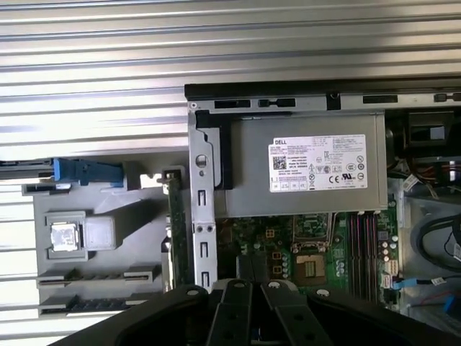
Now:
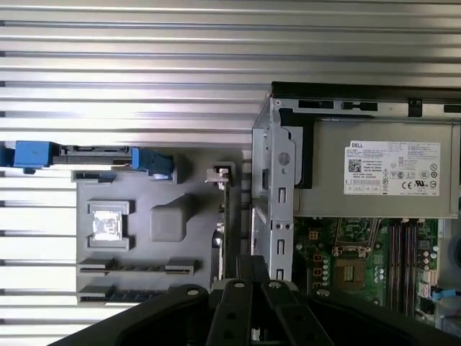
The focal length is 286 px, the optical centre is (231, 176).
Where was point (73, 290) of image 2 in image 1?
[36, 302]
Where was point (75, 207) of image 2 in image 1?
[33, 220]
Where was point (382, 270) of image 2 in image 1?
[342, 264]
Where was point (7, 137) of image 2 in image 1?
out of view
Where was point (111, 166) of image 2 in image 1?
[39, 179]
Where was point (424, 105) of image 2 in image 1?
[342, 97]
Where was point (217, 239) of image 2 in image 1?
[167, 243]
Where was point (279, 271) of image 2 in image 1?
[204, 274]
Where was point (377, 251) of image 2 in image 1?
[336, 245]
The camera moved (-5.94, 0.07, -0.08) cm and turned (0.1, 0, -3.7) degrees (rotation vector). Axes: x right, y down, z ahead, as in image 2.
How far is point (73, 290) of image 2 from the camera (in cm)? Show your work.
In image 1: (36, 302)
Lens distortion: small
With the camera's turn undone = (36, 302) rotated by (-0.1, 0, 3.7) degrees = (28, 290)
Shift in x = 28 - 73 = -45 px
Pixels from centre = 28 - 231 = -203 px
Depth = (focal length · move right - pixels from centre · move ahead) / shift = (286 · (-5.94) - (-203) · (-0.08)) / (-45) = (-1698.84 - 16.24) / (-45) = -1715.08 / (-45) = 38.1 cm
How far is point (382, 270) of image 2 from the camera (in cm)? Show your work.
In image 1: (342, 264)
Lens distortion: small
With the camera's turn undone = (342, 264) rotated by (-0.1, 0, 3.7) degrees = (336, 272)
Shift in x = 336 - 382 = -46 px
Pixels from centre = 336 - 231 = 105 px
Depth = (focal length · move right - pixels from centre · move ahead) / shift = (286 · (-5.94) - 105 · (-0.08)) / (-46) = (-1698.84 - (-8.4)) / (-46) = -1690.44 / (-46) = 36.7 cm
